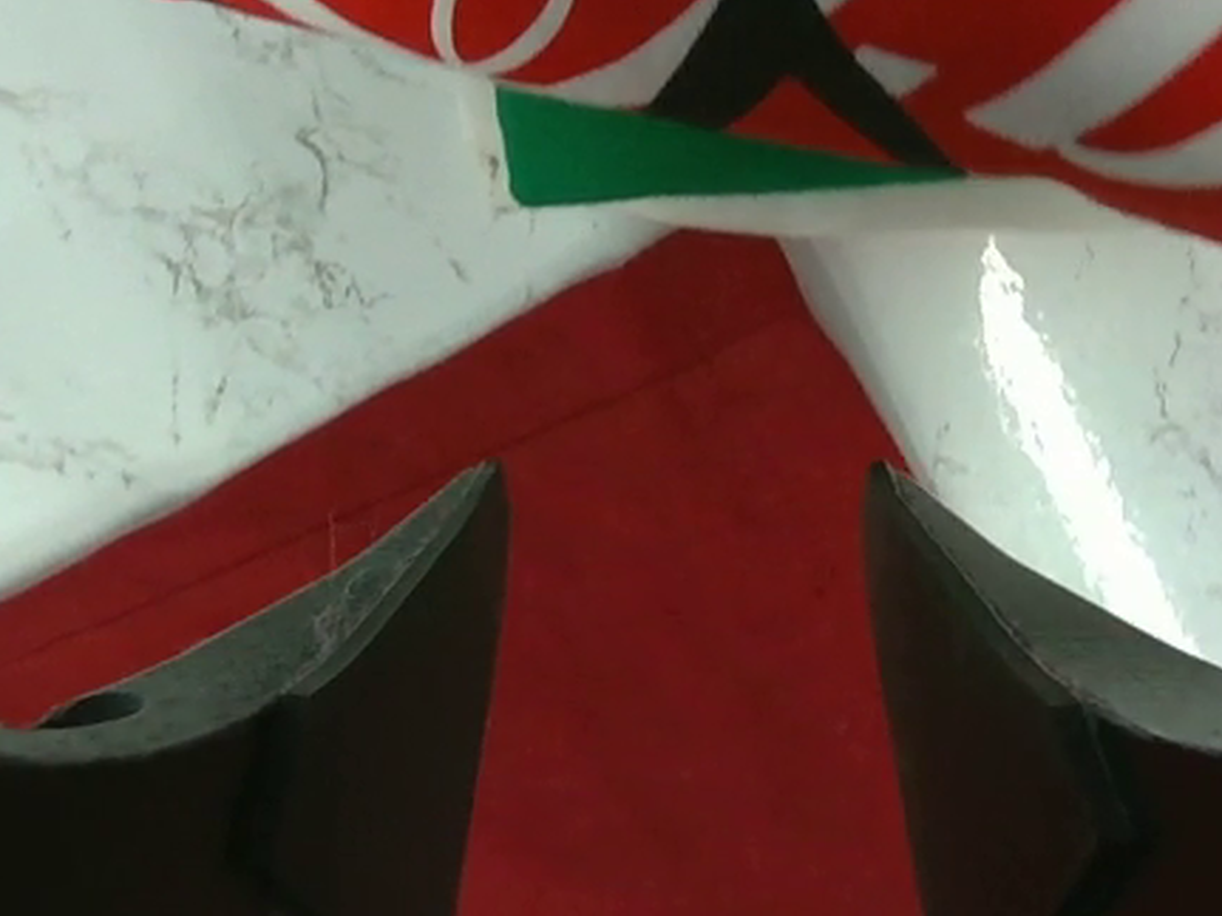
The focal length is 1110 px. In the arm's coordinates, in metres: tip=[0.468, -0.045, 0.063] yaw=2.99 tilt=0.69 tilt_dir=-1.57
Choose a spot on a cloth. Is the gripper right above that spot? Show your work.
Cloth: at (690, 855)
Where the gripper would land: (717, 415)
Offset right in the picture ~ -0.007 m
Offset up in the picture ~ -0.089 m
Picture right, in the arm's axes = (cos(yaw), sin(yaw)) = (cos(2.99), sin(2.99)) = (-0.989, 0.151)
Picture up, in the arm's axes = (-sin(yaw), cos(yaw)) = (-0.151, -0.989)
Move = offset right * picture right + offset up * picture up = -0.007 * (-0.989, 0.151) + (-0.089) * (-0.151, -0.989) = (0.020, 0.087) m
New position = tip + move = (0.468, -0.045) + (0.020, 0.087) = (0.488, 0.042) m
Length of the move = sqrt(0.020**2 + 0.087**2) = 0.089 m
Lined up (within 0.02 m)? 0.089 >= 0.02, so no
